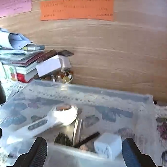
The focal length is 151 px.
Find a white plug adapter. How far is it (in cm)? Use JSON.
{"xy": [107, 145], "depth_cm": 21.8}
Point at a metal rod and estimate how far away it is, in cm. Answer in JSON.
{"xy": [77, 129], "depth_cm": 29.6}
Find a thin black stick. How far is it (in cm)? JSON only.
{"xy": [87, 139], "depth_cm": 26.8}
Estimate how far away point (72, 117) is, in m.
0.30
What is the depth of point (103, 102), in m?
0.37
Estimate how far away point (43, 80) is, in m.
0.39
